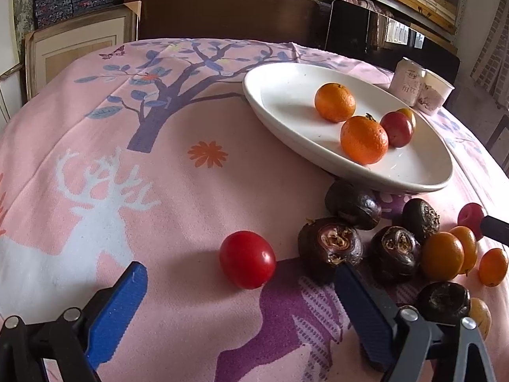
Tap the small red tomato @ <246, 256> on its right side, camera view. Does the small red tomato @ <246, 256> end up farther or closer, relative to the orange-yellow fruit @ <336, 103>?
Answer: farther
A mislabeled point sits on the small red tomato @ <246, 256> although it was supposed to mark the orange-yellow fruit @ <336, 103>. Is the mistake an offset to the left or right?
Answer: left
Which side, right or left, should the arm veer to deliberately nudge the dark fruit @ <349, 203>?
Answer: right
